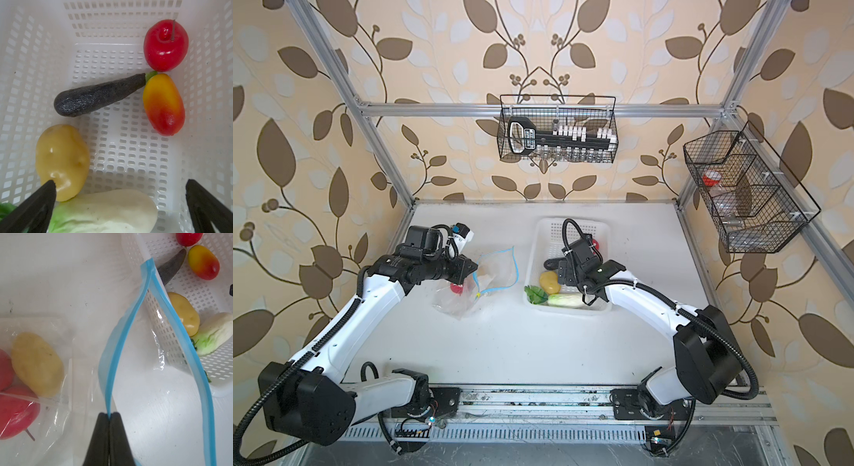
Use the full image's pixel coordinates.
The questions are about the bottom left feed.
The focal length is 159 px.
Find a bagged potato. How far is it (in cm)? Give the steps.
Pixel: (38, 364)
Endpoints: (12, 342), (61, 386)
Size in pixels = sqrt((61 - 12)**2 + (386 - 342)**2) = 66 px
Actual size ~ 9.3 cm
Distance = focal length * actual size / size in pixels = 159 * 9.3 / 66 = 22.4 cm
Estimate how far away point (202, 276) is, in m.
0.358
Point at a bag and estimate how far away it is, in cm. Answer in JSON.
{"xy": [54, 424], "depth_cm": 24.7}
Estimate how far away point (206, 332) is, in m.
0.289
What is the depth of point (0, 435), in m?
0.205
